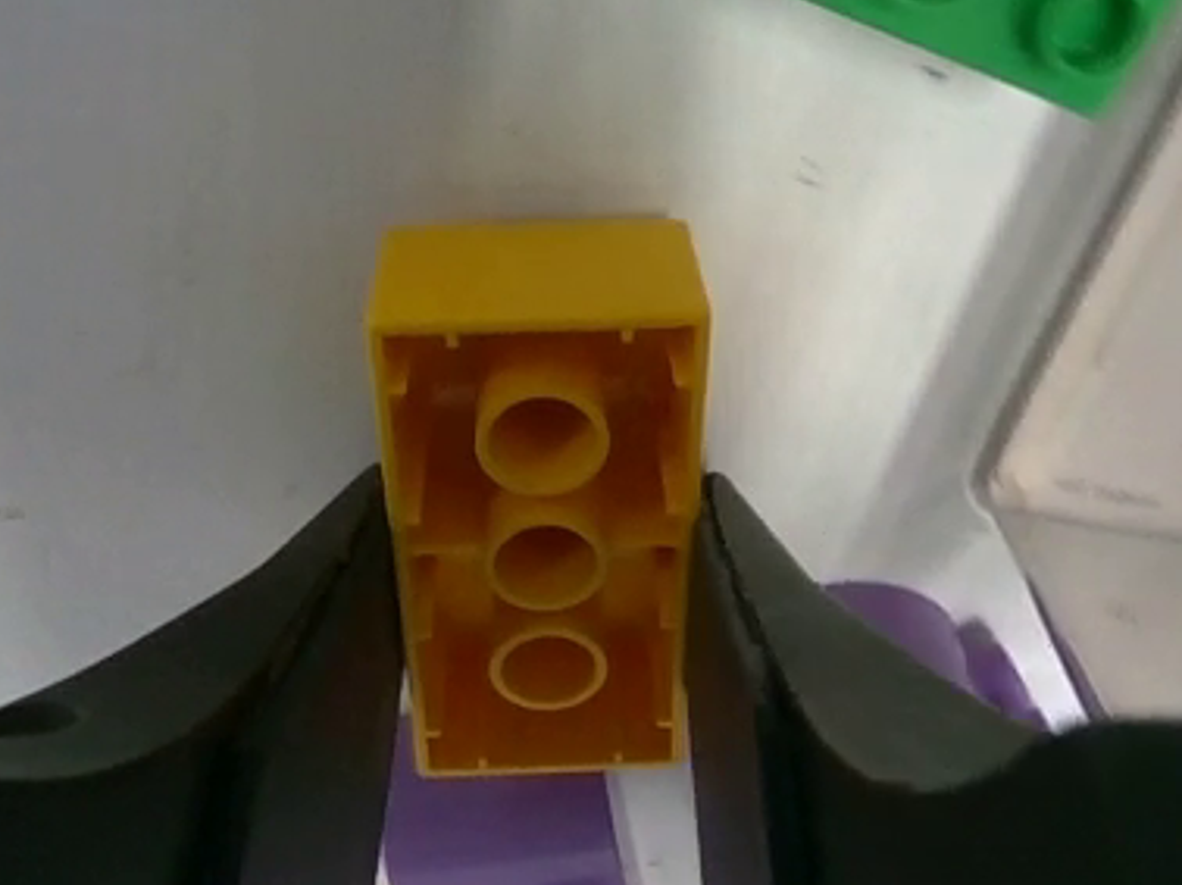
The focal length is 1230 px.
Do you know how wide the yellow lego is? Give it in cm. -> Roughly 3.1 cm.
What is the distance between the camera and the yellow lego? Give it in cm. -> Roughly 12.2 cm.
